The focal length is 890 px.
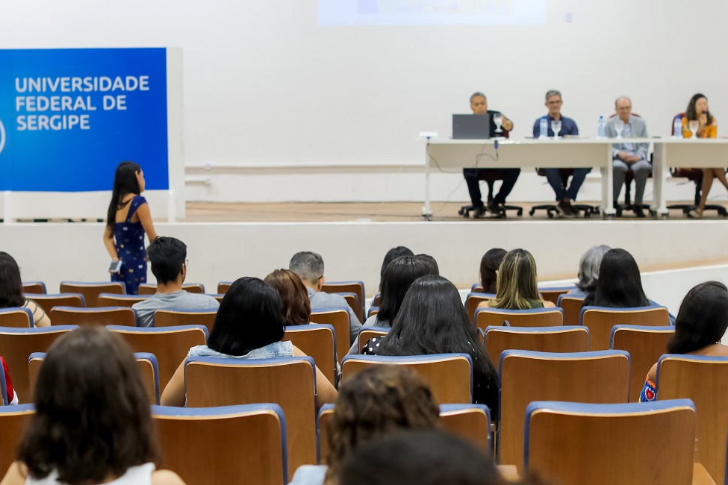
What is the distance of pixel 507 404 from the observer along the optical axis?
2.82 m

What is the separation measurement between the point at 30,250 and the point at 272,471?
5792mm

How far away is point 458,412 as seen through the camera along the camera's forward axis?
2046 millimetres

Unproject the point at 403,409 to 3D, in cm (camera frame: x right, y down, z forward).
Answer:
(7, 30, 161)

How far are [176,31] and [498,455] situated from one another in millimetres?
8988

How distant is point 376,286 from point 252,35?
4670 mm

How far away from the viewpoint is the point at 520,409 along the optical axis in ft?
9.22

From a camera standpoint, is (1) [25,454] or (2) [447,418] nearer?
(1) [25,454]

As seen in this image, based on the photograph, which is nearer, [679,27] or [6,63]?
[6,63]

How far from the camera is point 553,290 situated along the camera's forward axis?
560cm

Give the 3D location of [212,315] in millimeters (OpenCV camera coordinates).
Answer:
(-655, 316, 3927)

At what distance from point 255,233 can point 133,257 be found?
136 centimetres

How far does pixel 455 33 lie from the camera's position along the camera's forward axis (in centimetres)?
1054

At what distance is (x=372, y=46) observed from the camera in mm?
10645

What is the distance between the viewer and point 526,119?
1060 cm

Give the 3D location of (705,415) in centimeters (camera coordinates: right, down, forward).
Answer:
(106, 54, 271)

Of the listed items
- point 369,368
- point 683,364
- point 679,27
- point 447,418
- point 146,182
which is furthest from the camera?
point 679,27

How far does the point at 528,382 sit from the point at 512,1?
847 cm

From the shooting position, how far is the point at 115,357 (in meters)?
1.72

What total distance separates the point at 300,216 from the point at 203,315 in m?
5.16

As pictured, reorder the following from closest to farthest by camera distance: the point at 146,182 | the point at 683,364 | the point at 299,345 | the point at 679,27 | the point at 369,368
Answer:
the point at 369,368
the point at 683,364
the point at 299,345
the point at 146,182
the point at 679,27

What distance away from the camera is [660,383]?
273cm

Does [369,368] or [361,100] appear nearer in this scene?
[369,368]
